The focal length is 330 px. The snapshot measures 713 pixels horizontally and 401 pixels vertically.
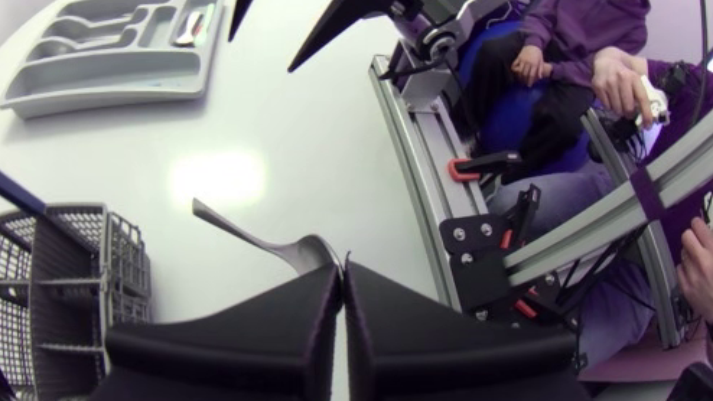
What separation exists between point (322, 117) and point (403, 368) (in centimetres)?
41.5

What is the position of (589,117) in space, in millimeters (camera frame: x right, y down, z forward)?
(462, -160, 512)

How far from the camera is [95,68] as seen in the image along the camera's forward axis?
0.34 metres

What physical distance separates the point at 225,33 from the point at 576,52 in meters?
1.21

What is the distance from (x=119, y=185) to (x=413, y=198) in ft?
1.18

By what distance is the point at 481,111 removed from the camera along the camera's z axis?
4.338ft

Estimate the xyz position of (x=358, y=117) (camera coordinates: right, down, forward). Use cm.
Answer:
(0.4, -11.5, 44.3)

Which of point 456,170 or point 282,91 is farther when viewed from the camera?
point 282,91

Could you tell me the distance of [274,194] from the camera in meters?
0.36

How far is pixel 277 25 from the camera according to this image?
50.2 cm

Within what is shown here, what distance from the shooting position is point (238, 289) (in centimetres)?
30.3

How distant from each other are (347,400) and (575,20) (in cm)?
141.8

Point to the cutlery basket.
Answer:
[39, 284]

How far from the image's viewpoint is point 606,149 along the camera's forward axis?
0.48 metres

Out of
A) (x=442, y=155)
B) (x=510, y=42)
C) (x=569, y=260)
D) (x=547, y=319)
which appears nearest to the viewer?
(x=569, y=260)

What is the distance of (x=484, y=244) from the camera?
34.4cm

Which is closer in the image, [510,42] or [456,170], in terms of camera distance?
[456,170]

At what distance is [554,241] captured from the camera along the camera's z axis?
22.1cm
